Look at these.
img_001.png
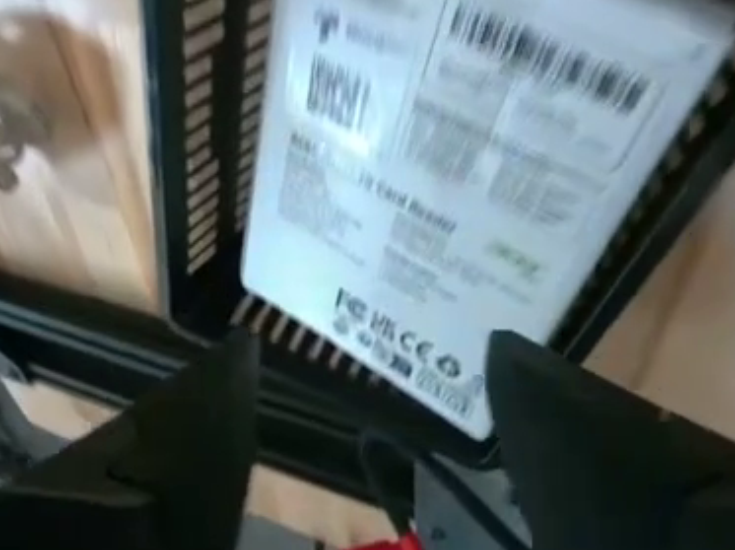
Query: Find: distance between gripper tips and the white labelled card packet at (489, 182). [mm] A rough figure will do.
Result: roughly 54 mm
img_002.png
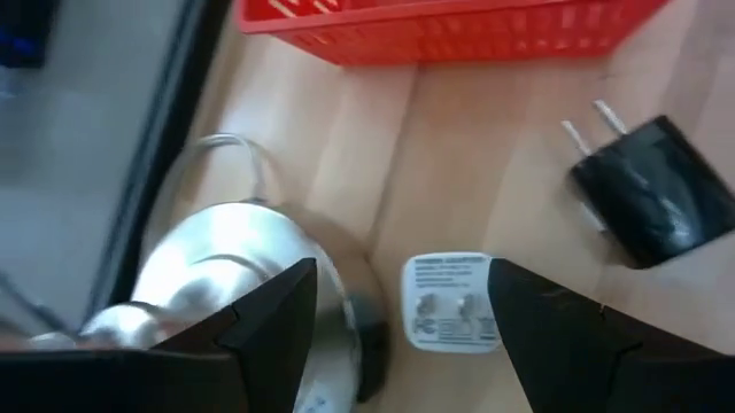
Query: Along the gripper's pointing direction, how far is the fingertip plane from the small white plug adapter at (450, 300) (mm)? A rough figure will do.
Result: Approximately 12 mm.
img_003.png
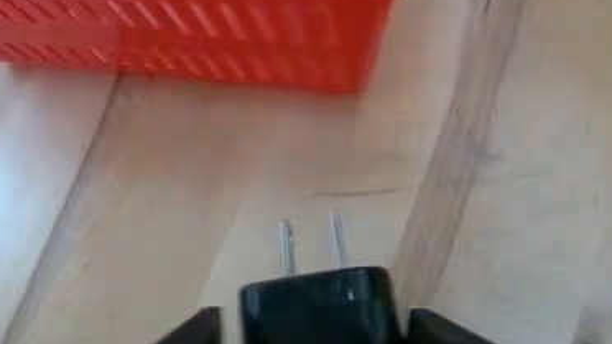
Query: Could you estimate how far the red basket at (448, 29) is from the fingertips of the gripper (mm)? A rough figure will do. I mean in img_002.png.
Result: 91 mm from the fingertips.
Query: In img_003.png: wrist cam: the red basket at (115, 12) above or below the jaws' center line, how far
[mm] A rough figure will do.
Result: You need 63 mm up.
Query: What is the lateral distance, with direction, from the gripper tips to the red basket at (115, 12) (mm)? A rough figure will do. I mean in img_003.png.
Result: 47 mm to the left.
